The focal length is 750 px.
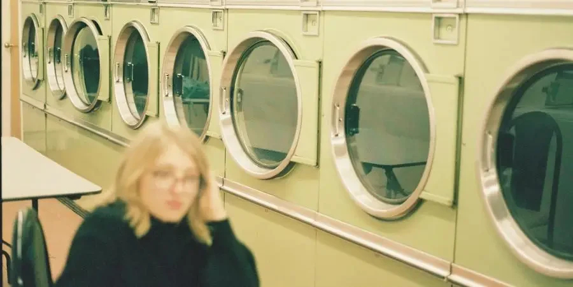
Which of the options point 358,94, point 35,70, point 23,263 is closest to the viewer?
point 23,263

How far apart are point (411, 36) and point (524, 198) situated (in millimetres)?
751

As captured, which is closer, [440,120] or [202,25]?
[440,120]

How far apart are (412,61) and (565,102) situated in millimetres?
595

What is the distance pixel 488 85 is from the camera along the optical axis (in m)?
2.57

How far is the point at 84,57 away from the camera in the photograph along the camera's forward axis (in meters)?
6.93

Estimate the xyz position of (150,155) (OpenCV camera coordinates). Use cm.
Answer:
(-38, 3, 207)

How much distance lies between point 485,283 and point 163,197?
1243mm

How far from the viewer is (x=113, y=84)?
5.97 meters

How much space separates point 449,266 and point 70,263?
4.67 feet

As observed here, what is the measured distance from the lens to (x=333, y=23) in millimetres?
3354

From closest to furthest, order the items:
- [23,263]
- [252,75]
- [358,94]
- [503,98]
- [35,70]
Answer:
[23,263] < [503,98] < [358,94] < [252,75] < [35,70]

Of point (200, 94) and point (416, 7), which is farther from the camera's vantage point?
point (200, 94)

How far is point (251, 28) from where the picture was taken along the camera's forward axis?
4.01 metres

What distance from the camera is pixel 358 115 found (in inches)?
137

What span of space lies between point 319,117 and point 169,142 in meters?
1.51

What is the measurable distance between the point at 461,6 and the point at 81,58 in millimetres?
5012

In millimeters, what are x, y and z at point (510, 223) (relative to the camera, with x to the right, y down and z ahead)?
(786, 280, 2623)

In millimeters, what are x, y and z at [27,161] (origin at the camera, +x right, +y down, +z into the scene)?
(-1510, 102, 4359)

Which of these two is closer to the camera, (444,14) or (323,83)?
(444,14)

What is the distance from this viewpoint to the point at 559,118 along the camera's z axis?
2686 millimetres

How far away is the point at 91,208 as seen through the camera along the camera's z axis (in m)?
2.14

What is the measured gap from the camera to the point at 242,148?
4398mm
